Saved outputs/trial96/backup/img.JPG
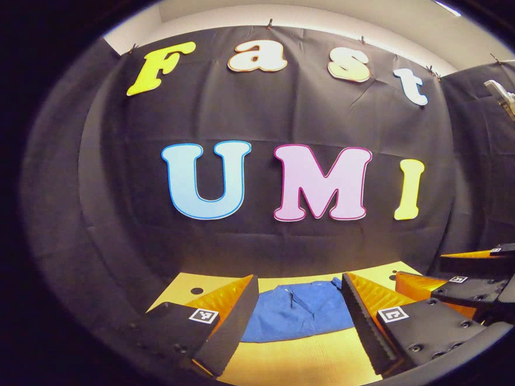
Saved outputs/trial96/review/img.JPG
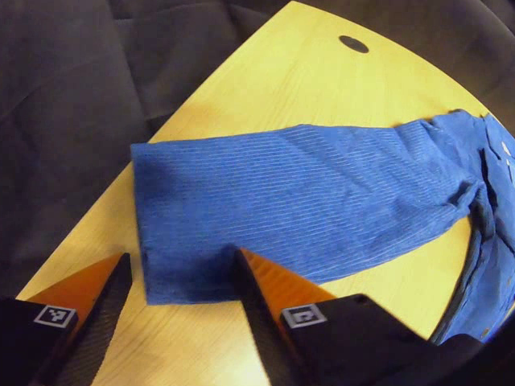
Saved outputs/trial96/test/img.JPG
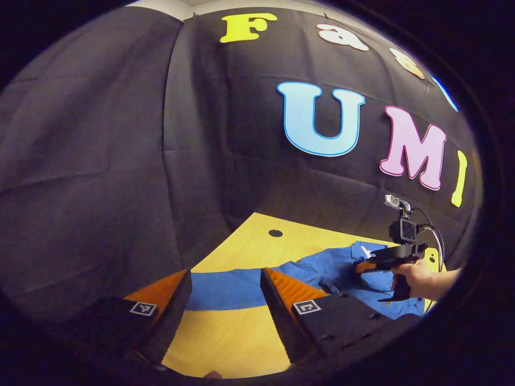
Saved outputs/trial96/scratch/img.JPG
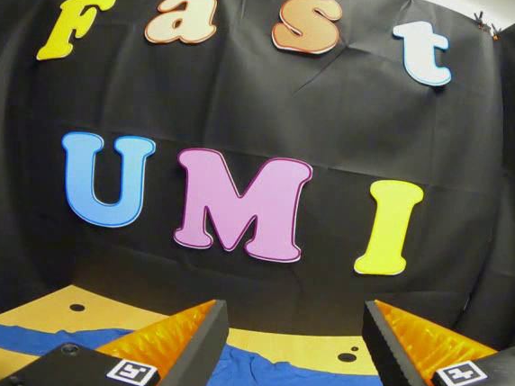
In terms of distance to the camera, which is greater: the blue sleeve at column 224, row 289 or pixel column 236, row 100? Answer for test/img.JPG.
pixel column 236, row 100
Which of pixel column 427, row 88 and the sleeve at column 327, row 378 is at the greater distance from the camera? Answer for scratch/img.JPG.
pixel column 427, row 88
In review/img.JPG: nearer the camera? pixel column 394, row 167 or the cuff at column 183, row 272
cuff at column 183, row 272
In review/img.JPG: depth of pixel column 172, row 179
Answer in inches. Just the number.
6.5
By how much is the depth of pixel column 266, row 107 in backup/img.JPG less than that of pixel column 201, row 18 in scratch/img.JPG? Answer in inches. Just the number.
8.6
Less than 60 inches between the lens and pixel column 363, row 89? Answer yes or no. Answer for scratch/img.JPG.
Yes.
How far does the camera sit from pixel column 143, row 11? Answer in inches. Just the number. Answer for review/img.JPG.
13.2
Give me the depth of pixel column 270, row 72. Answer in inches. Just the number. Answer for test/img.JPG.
18.7
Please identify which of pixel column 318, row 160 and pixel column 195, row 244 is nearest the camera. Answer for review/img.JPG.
pixel column 195, row 244
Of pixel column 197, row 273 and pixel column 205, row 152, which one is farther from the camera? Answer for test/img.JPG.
pixel column 205, row 152
